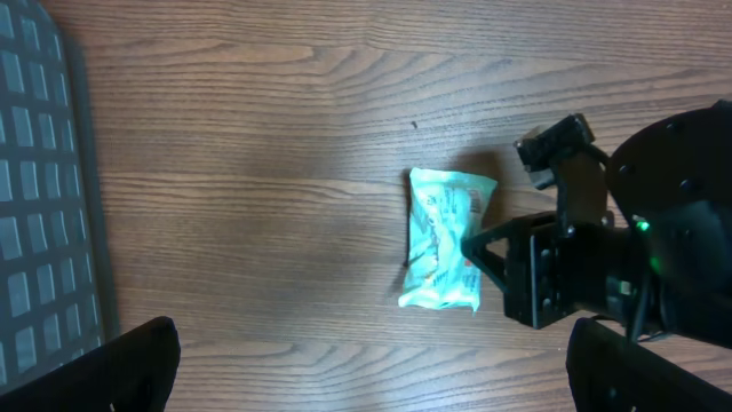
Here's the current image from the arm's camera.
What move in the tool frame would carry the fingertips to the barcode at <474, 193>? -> 9.6 centimetres right, then 6.5 centimetres down, then 23.6 centimetres forward
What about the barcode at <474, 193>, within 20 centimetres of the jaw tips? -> no
